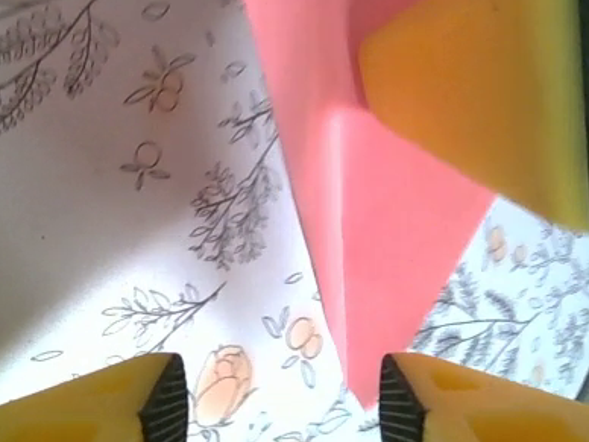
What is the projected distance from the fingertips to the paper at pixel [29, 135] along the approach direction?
Approximately 3.1 cm.
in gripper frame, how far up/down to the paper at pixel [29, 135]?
Up 2.9 cm.
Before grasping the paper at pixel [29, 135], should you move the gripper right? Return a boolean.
False
